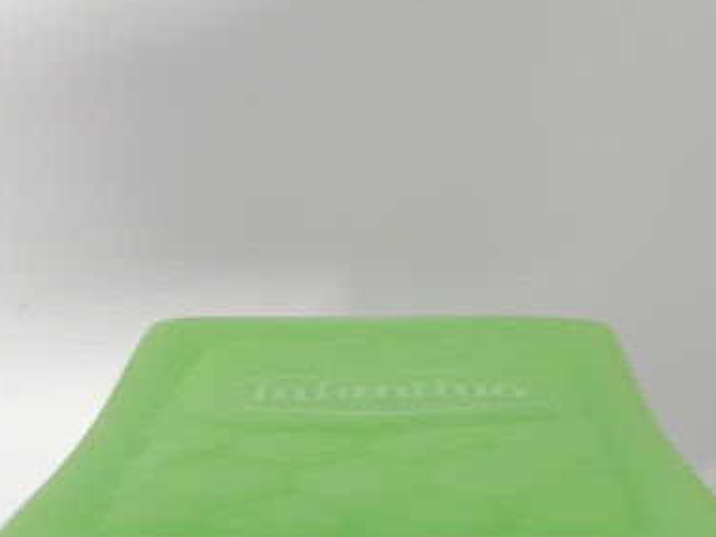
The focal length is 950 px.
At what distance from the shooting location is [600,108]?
0.444 feet

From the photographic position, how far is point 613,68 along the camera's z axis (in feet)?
0.44

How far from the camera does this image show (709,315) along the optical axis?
143mm

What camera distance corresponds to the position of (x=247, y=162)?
0.461 feet

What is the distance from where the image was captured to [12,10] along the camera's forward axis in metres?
0.14

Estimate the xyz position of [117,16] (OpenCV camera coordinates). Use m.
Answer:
(-0.033, -0.035, 0.136)

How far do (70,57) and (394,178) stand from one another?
4.9 cm

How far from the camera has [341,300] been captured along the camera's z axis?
145 millimetres

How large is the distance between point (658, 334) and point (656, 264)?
11mm

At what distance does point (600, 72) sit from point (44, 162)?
81 mm

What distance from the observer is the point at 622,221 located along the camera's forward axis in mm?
139

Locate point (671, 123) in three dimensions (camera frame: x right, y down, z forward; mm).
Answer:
(45, -21, 135)

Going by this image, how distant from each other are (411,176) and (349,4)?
25mm

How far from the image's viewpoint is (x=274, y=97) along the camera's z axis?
0.14 m

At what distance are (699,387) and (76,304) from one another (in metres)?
0.10

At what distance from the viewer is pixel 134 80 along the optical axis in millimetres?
138

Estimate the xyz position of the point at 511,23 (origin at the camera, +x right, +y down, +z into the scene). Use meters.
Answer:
(0.021, -0.034, 0.133)
